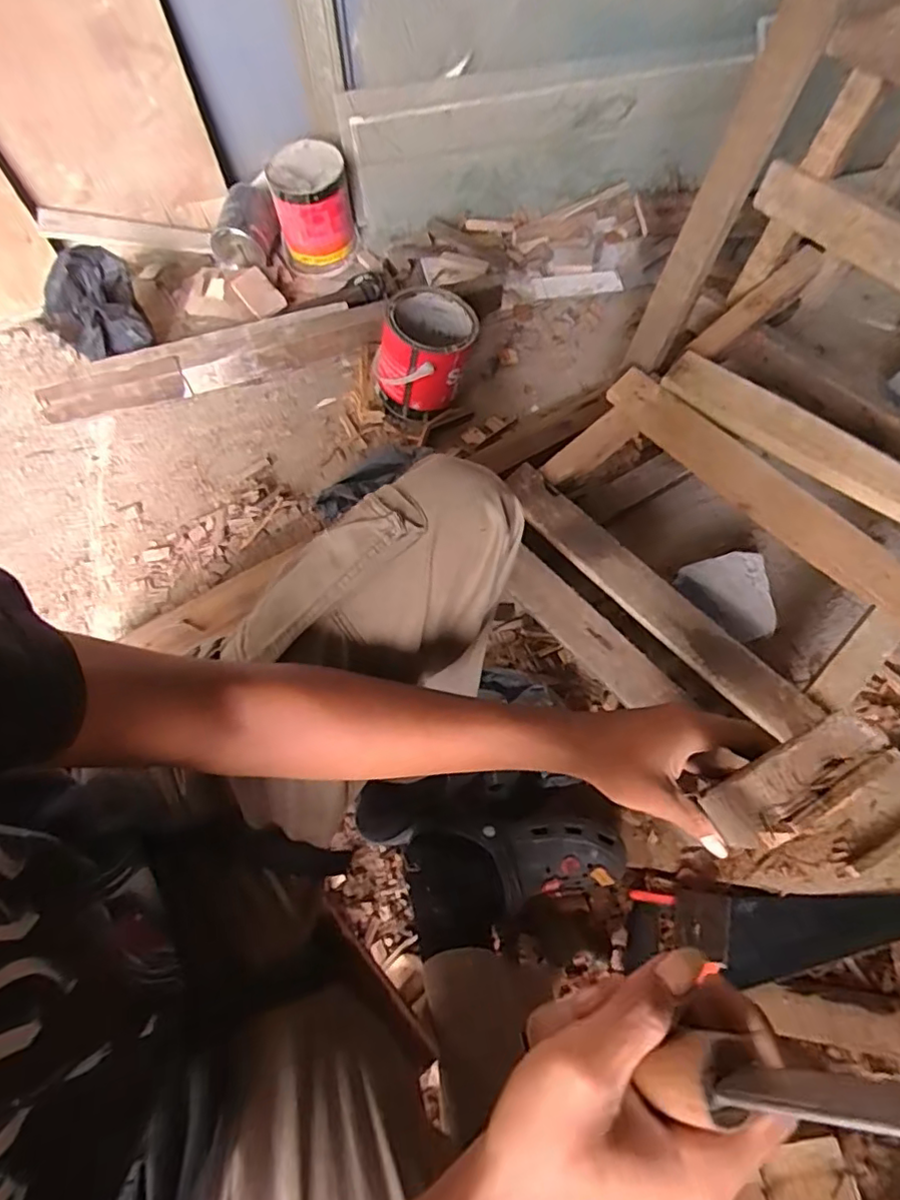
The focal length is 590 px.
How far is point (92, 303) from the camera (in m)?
0.975
